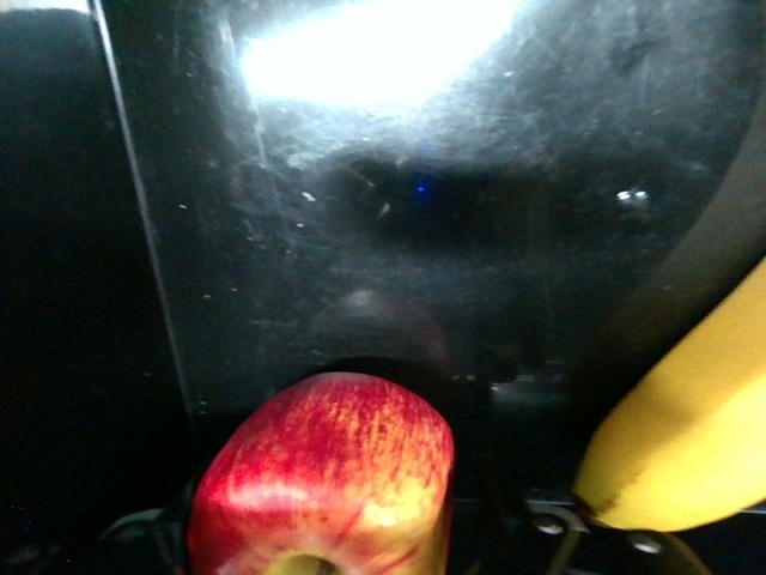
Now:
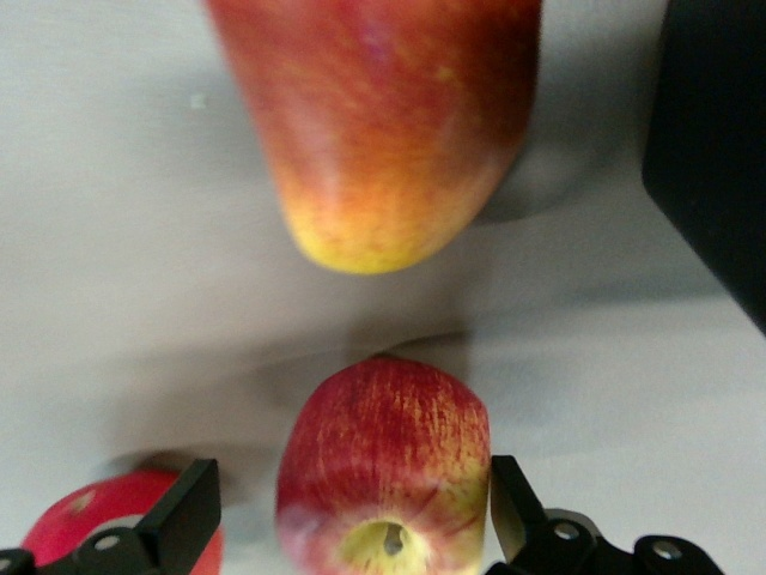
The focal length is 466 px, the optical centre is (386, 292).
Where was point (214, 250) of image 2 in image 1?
out of view
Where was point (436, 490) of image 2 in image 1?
moved
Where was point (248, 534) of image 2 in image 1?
out of view
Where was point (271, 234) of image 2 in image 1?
out of view
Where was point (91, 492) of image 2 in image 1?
out of view
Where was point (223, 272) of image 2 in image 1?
out of view
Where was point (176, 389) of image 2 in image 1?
out of view
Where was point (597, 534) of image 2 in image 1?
on the gripper
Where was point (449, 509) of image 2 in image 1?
moved
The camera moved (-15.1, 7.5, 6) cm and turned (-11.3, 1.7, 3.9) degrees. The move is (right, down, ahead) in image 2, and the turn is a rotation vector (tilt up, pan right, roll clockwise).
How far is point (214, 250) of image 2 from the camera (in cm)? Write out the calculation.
In image 1: out of view, so can't triangulate
Depth ≈ 15.3 cm
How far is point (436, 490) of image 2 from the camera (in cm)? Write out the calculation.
In image 1: it moved, so can't triangulate
Depth ≈ 12.7 cm
